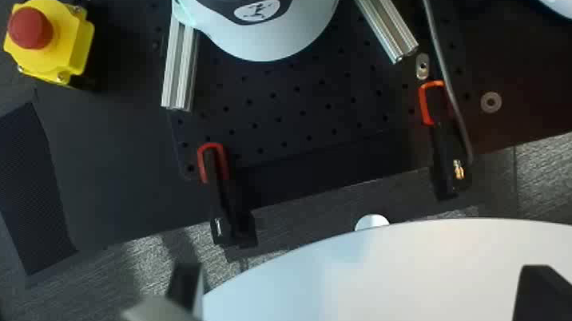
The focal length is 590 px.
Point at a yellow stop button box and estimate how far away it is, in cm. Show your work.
Pixel: (57, 47)
Edges: (41, 80), (59, 0)
Span in pixels = √((59 - 41)² + (80 - 0)²) = 82 px
True span ≈ 8.4 cm
Distance from the camera = focal length × true span / span in pixels = 590 × 8.4 / 82 = 60.4 cm
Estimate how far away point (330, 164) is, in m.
0.599
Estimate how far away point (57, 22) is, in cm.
60.5
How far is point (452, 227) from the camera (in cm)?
57.0
